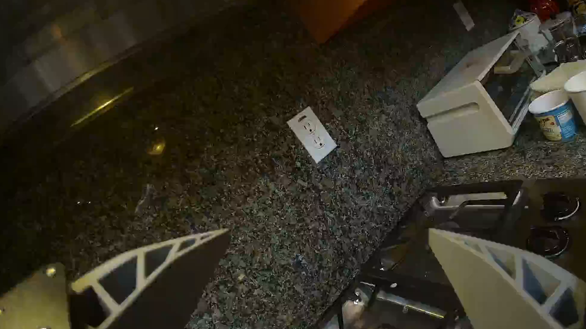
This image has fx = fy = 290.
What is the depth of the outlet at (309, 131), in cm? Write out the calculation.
True size ≈ 11.4 cm
Edge pixels: (297, 114), (327, 155)
Size in pixels = √((327 − 297)² + (155 − 114)²) = 51 px
Distance = focal length × true size ÷ size in pixels = 290 × 11.4 ÷ 51 = 64.8 cm
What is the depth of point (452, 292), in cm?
41.3
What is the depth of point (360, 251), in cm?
66.8
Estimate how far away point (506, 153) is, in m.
0.66
